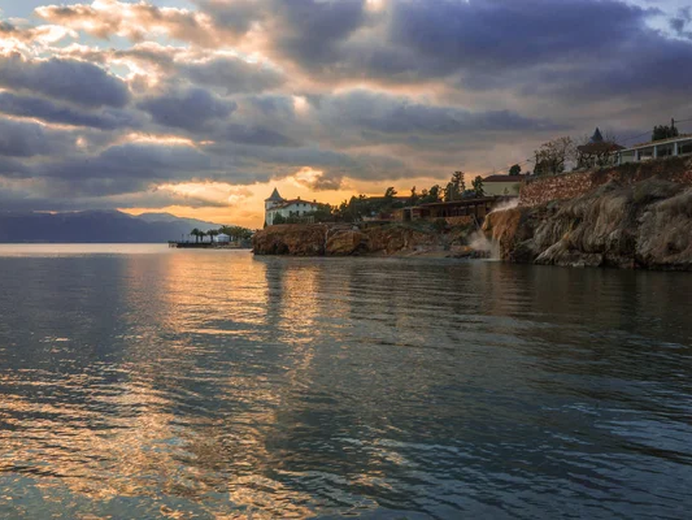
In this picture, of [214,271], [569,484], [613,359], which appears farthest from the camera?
[214,271]

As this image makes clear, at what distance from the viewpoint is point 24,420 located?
11601mm

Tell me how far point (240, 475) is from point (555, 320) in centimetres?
2012

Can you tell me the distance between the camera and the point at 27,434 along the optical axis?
10.7 m

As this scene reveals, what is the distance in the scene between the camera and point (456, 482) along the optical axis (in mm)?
8572

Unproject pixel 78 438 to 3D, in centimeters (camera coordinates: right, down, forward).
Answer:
(-498, 333, 1048)

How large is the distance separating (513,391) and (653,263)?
2341 inches

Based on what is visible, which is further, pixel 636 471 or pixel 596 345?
pixel 596 345

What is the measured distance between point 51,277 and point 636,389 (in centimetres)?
5918

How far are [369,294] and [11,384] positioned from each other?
86.3 feet

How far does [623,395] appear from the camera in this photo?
1324cm

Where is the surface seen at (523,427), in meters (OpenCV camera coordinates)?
(3.49, 3.27, 11.03)

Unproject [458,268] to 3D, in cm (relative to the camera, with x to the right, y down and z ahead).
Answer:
(1486, 112, 7408)

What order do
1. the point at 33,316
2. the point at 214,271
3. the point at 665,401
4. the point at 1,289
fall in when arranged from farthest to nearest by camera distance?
the point at 214,271 > the point at 1,289 > the point at 33,316 > the point at 665,401

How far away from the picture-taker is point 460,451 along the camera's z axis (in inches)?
387

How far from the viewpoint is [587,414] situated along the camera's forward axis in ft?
39.0

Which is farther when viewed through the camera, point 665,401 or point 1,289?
point 1,289

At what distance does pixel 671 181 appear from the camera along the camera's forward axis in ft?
240

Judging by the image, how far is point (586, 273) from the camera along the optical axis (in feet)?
196

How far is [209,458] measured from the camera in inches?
375

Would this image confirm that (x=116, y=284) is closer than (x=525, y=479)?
No

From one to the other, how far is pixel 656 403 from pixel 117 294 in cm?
3615

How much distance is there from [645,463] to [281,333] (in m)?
15.6
